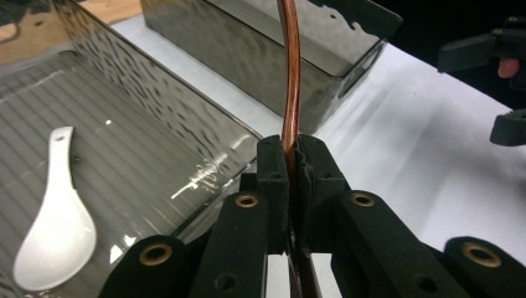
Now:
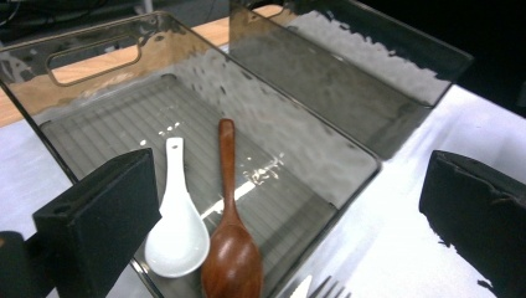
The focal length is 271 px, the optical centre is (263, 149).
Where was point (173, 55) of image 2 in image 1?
[65, 29]
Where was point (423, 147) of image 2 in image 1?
[353, 118]
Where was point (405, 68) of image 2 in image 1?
[340, 33]
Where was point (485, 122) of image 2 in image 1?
[422, 87]
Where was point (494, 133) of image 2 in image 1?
[429, 99]
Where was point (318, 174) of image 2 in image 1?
[223, 158]
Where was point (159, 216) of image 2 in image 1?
on the gripper
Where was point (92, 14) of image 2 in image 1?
out of view
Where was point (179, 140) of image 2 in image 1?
[67, 130]
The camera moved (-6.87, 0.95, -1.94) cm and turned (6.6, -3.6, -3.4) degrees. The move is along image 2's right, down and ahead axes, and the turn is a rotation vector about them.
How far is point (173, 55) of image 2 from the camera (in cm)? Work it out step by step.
In image 1: (65, 29)
Lens distortion: small
With the camera's turn undone = (65, 29) rotated by (-6.6, 3.6, 3.4) degrees = (104, 59)
Disparity in x = 104 − 173 = -69 px
Pixels from centre = 104 − 263 = -159 px
Depth = (focal length × move right − pixels from centre × move ahead) / disparity = (271 × (-6.87) − (-159) × (-1.94)) / (-69) = (-1861.77 − 308.46) / (-69) = -2170.23 / (-69) = 31.5 cm
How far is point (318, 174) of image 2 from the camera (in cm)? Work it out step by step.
In image 1: (223, 158)
Lens distortion: small
With the camera's turn undone = (223, 158) rotated by (-6.6, 3.6, 3.4) degrees = (239, 187)
Disparity in x = 239 − 318 = -79 px
Pixels from centre = 239 − 263 = -24 px
Depth = (focal length × move right − pixels from centre × move ahead) / disparity = (271 × (-6.87) − (-24) × (-1.94)) / (-79) = (-1861.77 − 46.56) / (-79) = -1908.33 / (-79) = 24.2 cm
